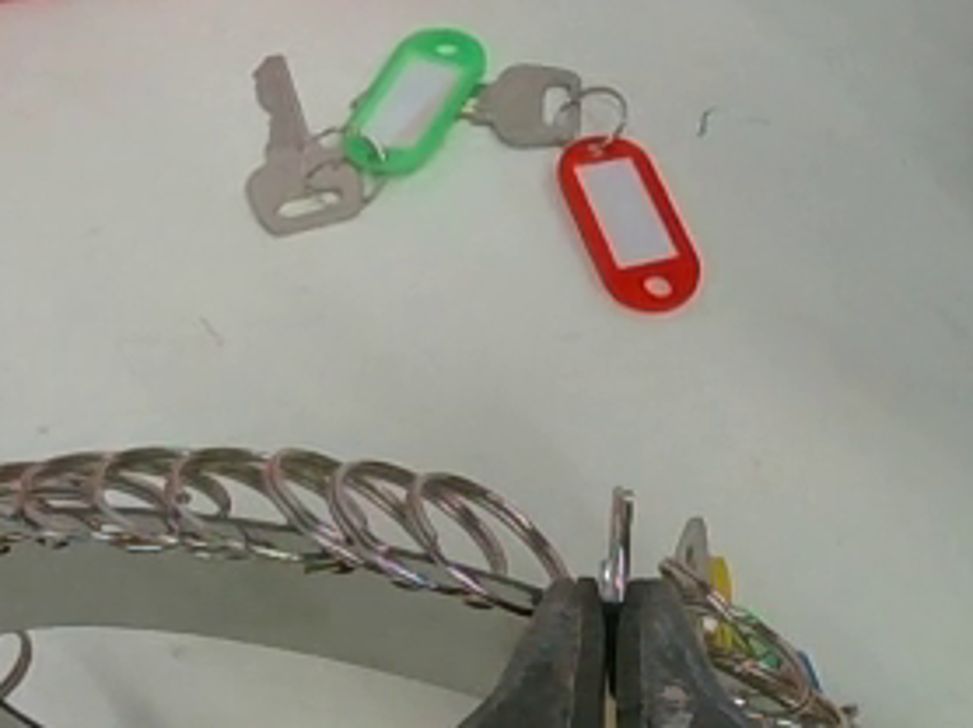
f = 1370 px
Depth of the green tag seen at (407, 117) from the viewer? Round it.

31 cm

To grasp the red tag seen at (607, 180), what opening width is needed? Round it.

2 cm

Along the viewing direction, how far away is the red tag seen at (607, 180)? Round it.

30 cm

